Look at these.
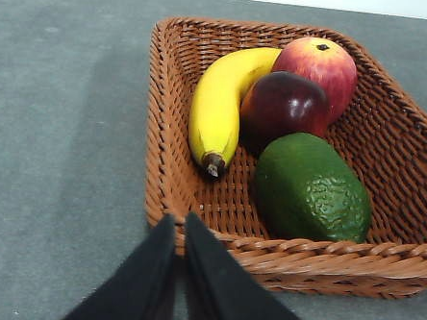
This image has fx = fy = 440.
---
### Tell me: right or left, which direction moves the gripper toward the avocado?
right

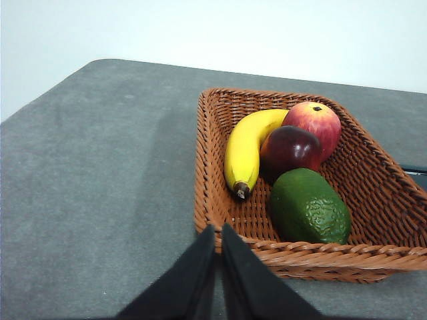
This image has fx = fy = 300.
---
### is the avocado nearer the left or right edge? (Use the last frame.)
right

